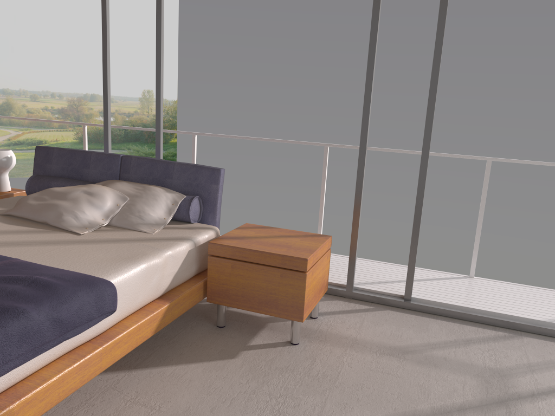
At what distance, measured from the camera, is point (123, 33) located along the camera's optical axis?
21.6 m

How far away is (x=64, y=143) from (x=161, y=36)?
19559mm

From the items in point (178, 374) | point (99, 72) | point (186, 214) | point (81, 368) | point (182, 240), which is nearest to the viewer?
point (81, 368)

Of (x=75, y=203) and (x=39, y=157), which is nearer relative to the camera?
(x=75, y=203)

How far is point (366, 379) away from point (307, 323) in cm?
69

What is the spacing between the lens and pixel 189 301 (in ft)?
9.30

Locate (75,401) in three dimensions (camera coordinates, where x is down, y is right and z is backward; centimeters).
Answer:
(90, -93, -222)

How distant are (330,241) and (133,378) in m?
1.45

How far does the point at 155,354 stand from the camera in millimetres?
2673

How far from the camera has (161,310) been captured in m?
2.55

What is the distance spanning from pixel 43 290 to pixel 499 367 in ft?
7.98

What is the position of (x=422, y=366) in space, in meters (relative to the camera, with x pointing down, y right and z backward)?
(0.90, 0.82, -2.72)

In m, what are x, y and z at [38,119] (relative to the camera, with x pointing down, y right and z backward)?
(-0.98, -2.66, -5.34)

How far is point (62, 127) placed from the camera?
69.5 feet

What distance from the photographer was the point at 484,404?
2392mm

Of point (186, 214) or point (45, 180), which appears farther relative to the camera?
point (45, 180)

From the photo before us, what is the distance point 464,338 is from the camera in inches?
121

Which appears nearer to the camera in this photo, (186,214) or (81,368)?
(81,368)

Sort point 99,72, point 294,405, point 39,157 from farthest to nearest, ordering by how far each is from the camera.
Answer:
point 99,72
point 39,157
point 294,405

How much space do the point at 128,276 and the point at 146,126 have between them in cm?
2179

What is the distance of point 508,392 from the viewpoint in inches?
98.7

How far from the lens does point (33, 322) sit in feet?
5.83

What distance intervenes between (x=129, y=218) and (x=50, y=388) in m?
1.38
